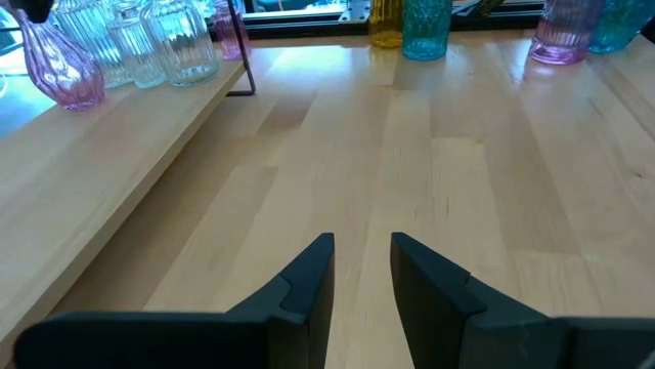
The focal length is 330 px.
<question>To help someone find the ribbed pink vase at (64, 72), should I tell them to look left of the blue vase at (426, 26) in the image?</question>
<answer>Yes.</answer>
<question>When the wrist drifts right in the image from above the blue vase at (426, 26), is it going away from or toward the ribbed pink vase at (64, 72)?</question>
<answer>Away from.</answer>
